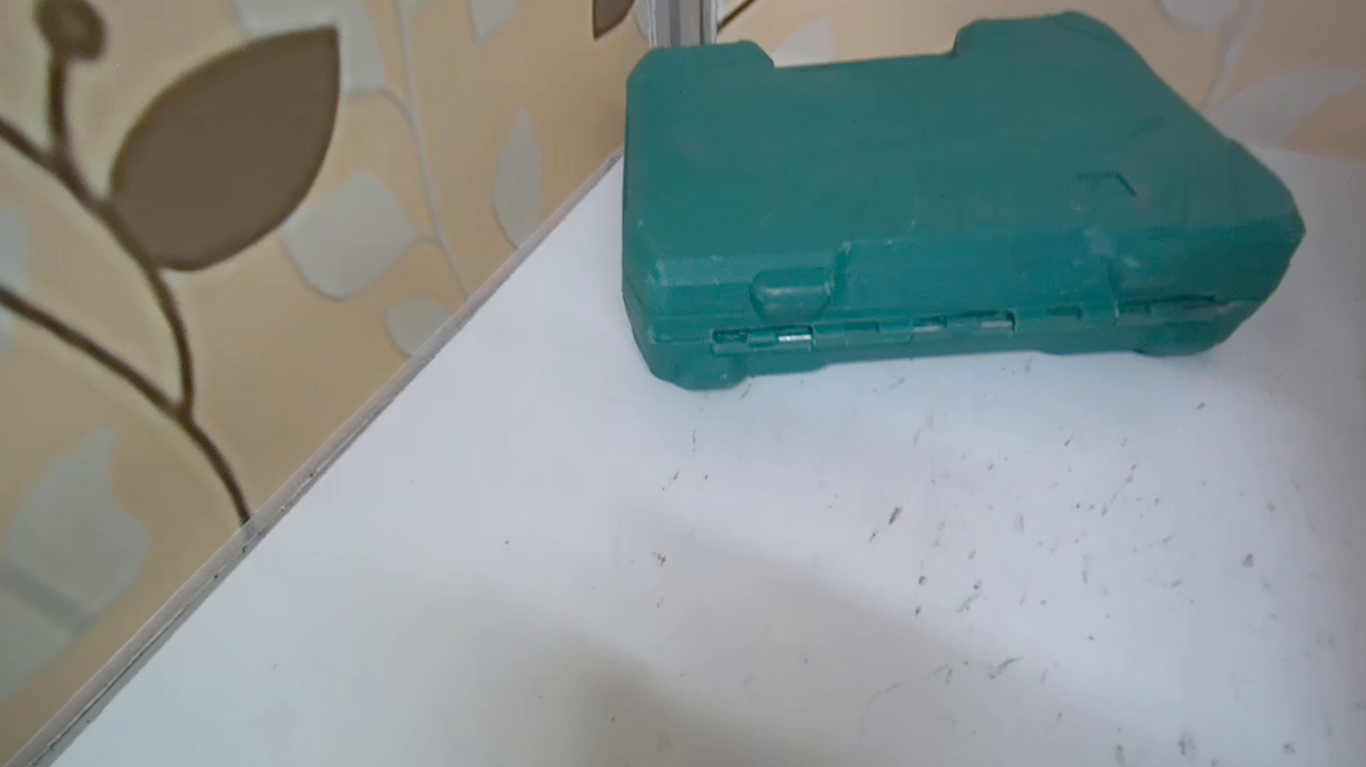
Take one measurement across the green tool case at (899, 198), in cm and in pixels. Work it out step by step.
True span ≈ 23.7 cm
Edges: (624, 219), (1270, 172)
Apparent span = √((1270 - 624)² + (219 - 172)²) = 648 px
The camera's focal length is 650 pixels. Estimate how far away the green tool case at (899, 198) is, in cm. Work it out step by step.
Depth = focal length · true span / apparent span = 650 · 23.7 / 648 = 23.8 cm
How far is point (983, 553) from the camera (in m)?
0.215
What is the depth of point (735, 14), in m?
0.460
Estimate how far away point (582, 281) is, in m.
0.313
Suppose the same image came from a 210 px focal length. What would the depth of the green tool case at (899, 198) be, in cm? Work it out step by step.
Depth = focal length · true span / apparent span = 210 · 23.7 / 648 = 7.7 cm
